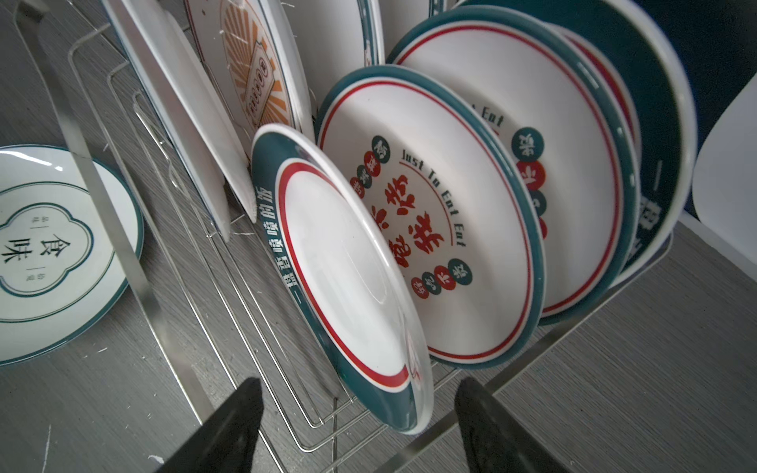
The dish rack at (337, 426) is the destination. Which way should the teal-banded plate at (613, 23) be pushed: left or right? left
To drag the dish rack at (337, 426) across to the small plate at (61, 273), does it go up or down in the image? up
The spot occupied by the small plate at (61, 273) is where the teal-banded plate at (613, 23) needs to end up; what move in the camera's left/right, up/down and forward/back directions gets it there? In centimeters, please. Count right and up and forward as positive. (-40.9, -11.3, +16.6)
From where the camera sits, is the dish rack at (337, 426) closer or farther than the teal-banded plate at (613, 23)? farther
